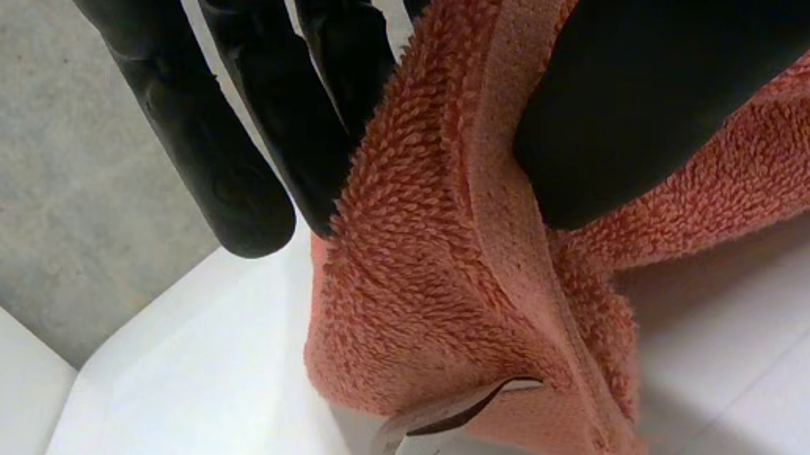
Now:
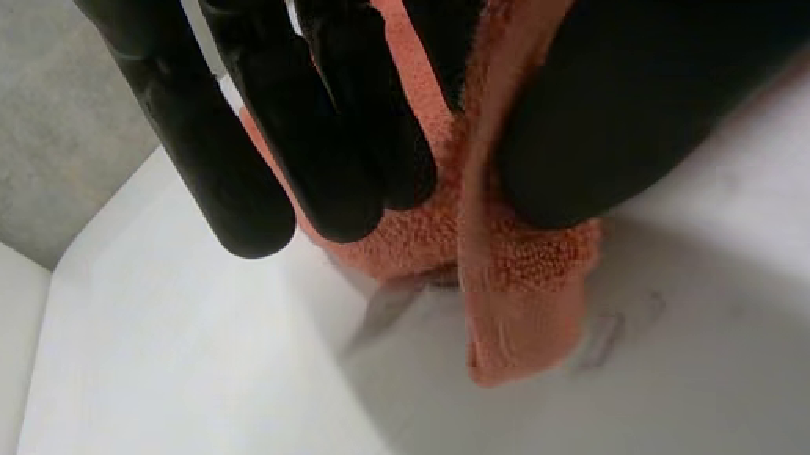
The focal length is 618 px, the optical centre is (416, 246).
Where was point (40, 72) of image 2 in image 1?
[108, 178]
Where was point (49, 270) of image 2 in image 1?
[75, 369]
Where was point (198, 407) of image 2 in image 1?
out of view
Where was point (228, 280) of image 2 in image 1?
[249, 432]
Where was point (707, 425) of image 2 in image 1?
out of view
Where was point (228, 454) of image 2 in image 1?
out of view
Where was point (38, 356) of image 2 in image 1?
out of view
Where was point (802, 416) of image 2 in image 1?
out of view
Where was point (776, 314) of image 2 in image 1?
out of view
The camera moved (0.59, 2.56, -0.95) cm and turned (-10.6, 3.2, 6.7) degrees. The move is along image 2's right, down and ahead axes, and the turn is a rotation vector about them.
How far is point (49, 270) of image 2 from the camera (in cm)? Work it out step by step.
Match in image 1: (75, 369)
Lens distortion: small
Without the rotation = (75, 369) rotated by (10.6, -3.2, -6.7) degrees = (48, 296)
Parallax in y = 296 - 270 = 26 px
Pixels from centre = 296 - 246 = 50 px
Depth = (focal length · move down - pixels from centre · move ahead) / parallax = (618 · 2.56 - 50 · (-0.95)) / 26 = (1582.08 - (-47.5)) / 26 = 1629.58 / 26 = 62.7 cm
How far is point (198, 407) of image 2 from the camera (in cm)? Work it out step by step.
Match in image 1: out of view, so can't triangulate
Depth by eye ≈ 24.7 cm
